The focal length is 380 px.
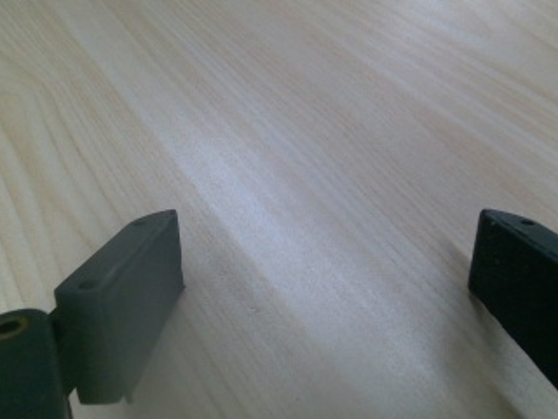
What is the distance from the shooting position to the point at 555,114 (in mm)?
129

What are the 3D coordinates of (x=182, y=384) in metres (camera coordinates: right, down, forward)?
(-0.024, 0.043, 0.093)

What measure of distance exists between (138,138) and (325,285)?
80 millimetres

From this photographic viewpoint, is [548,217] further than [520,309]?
Yes

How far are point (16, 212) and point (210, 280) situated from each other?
6.6 cm

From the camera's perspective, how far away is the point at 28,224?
0.383ft

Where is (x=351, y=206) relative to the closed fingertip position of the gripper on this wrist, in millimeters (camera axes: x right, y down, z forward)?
(9, -7, 3)

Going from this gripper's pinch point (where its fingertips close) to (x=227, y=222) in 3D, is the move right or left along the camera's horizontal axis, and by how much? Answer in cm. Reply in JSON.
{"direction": "left", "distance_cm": 2.8}

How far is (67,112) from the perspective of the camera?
5.44 inches

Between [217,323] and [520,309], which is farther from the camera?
[217,323]

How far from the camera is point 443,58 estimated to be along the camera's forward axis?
0.144 metres

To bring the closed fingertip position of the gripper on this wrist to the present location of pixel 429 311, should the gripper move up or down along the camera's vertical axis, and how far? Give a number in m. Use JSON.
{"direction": "down", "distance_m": 0.021}

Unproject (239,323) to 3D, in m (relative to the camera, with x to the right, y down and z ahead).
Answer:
(-0.010, 0.030, 0.100)

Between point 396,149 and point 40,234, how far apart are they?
0.114 metres

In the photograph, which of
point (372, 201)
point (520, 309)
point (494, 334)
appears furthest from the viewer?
point (372, 201)

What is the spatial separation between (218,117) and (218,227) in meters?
0.043

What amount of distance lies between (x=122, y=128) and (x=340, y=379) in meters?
0.107

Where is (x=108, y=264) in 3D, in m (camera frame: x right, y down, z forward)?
(-0.030, 0.010, 0.067)

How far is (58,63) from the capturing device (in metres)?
0.151

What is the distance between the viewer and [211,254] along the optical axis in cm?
11.0

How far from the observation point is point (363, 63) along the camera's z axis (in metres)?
0.144

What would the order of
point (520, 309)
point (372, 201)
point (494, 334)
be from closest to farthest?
point (520, 309) → point (494, 334) → point (372, 201)

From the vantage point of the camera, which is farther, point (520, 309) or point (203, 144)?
point (203, 144)

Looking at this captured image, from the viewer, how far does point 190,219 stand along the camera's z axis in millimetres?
115

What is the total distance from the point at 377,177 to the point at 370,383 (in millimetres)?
60

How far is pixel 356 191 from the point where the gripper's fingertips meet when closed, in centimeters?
1.8

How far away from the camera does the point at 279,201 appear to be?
0.117 m
